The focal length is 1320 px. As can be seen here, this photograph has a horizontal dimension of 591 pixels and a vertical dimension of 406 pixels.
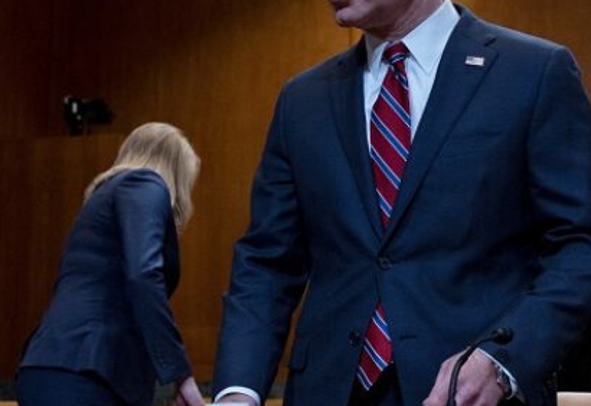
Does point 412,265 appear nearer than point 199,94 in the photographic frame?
Yes

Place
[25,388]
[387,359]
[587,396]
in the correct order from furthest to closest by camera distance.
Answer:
[25,388], [587,396], [387,359]

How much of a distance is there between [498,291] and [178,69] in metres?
7.07

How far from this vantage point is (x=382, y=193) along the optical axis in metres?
1.94

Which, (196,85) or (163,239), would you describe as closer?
(163,239)

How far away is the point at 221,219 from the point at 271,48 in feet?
3.92

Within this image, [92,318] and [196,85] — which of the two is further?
[196,85]

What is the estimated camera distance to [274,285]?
80.7 inches

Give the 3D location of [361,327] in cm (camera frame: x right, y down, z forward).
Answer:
(9, 17, 185)

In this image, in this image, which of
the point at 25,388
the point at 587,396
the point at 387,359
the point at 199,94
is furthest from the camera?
the point at 199,94

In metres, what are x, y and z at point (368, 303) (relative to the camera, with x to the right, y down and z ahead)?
(0.10, 0.14, 1.86)

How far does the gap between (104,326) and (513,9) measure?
5349 mm

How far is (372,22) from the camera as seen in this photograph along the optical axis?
6.57ft

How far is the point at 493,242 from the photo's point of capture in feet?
6.17

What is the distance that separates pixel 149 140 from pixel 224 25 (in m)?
5.21

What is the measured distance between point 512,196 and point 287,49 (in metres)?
6.71

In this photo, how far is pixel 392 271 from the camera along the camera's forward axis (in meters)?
1.86

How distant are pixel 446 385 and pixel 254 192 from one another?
2.01 ft

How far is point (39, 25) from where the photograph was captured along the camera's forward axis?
8.84 metres

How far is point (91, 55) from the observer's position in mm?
9041

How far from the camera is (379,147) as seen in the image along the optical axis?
1.97 m

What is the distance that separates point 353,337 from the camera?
185 cm

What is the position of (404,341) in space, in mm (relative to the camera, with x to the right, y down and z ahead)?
(149, 191, 1811)
